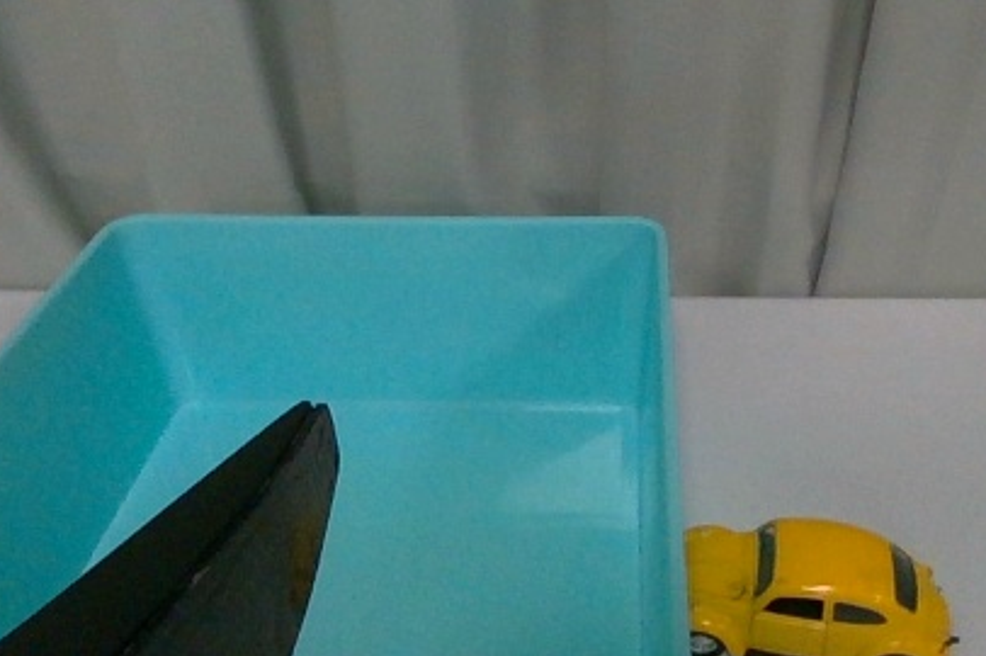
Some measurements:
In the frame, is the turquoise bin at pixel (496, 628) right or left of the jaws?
left
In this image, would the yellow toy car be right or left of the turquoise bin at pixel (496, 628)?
right
